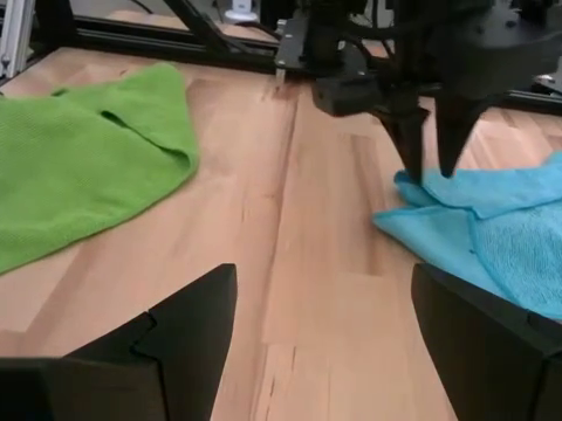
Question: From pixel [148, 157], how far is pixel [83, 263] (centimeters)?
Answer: 11.1 centimeters

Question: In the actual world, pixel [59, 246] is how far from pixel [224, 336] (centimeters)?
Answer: 23.1 centimeters

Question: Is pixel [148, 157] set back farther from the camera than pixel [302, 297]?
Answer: yes

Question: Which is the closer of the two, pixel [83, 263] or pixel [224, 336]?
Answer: pixel [224, 336]

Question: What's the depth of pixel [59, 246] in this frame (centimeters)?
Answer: 27.3 centimeters

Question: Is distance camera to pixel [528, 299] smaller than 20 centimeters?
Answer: no

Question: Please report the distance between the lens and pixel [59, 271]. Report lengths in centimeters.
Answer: 26.2 centimeters

